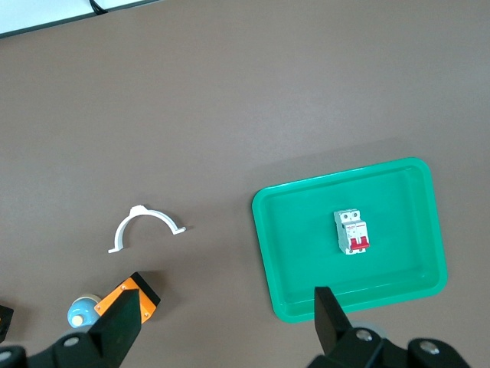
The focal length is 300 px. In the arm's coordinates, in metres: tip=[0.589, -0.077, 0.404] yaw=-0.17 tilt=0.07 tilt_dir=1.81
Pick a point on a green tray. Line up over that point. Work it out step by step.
Green tray: at (306, 261)
Where the gripper would land: (245, 205)
Error right in the picture ≈ 0.117 m
Error up in the picture ≈ -0.111 m
Picture right, in the arm's axes = (cos(yaw), sin(yaw)) = (cos(-0.17), sin(-0.17)) = (0.986, -0.169)
Picture up, in the arm's axes = (-sin(yaw), cos(yaw)) = (0.169, 0.986)
Move = error right × picture right + error up × picture up = 0.117 × (0.986, -0.169) + (-0.111) × (0.169, 0.986) = (0.097, -0.129) m
Goal = tip + move = (0.589, -0.077) + (0.097, -0.129) = (0.686, -0.206) m
Distance to move = √(0.097² + (-0.129)²) = 0.161 m
Lined up to begin with (within 0.02 m)? 0.161 ≥ 0.02, so no
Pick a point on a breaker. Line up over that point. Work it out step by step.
Breaker: at (351, 232)
Where the gripper would land: (245, 205)
Error right in the picture ≈ 0.185 m
Error up in the picture ≈ -0.042 m
Picture right, in the arm's axes = (cos(yaw), sin(yaw)) = (cos(-0.17), sin(-0.17)) = (0.986, -0.169)
Picture up, in the arm's axes = (-sin(yaw), cos(yaw)) = (0.169, 0.986)
Move = error right × picture right + error up × picture up = 0.185 × (0.986, -0.169) + (-0.042) × (0.169, 0.986) = (0.175, -0.073) m
Goal = tip + move = (0.589, -0.077) + (0.175, -0.073) = (0.764, -0.150) m
Distance to move = √(0.175² + (-0.073)²) = 0.190 m
Lined up to begin with (within 0.02 m)? 0.190 ≥ 0.02, so no
